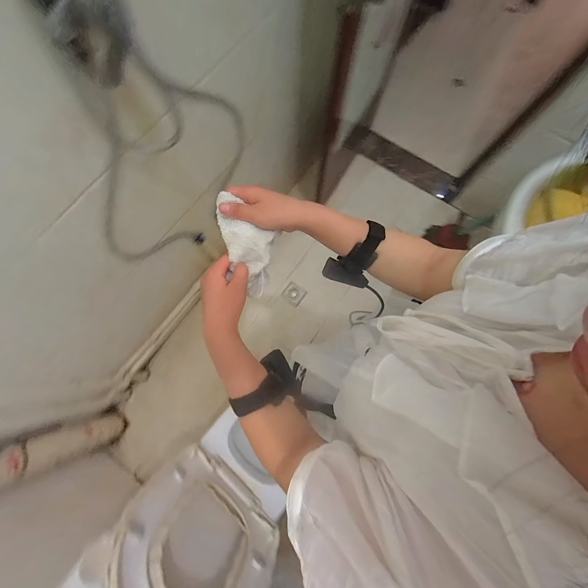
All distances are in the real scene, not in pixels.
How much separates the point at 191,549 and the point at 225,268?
68.5 centimetres

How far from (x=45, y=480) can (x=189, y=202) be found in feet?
3.632

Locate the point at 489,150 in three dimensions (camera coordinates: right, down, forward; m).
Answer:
(0.962, -0.707, 1.306)

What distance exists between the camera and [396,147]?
1932mm

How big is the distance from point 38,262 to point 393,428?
784 mm

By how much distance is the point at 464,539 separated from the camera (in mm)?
136

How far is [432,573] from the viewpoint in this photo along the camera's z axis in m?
0.137

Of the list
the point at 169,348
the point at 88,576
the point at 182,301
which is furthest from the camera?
the point at 169,348

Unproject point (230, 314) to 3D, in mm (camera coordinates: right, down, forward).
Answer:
(-86, 28, 355)

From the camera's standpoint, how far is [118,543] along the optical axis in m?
0.532

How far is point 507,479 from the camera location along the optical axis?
0.460 ft

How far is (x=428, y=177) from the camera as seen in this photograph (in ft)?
6.005

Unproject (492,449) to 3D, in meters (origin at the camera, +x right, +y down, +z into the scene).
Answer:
(0.115, 0.090, 0.154)

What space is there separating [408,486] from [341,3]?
100.9 centimetres

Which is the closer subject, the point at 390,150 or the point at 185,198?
the point at 185,198

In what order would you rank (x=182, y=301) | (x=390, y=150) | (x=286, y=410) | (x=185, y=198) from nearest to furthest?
(x=286, y=410) < (x=185, y=198) < (x=182, y=301) < (x=390, y=150)

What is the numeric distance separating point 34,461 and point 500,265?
4.710 ft

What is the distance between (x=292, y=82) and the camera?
1.102 m

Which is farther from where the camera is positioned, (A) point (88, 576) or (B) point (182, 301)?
(B) point (182, 301)

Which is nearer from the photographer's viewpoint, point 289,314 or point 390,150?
point 289,314

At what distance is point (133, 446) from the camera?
1.294 meters

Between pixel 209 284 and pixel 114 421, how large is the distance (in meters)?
1.368

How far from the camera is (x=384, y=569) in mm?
145
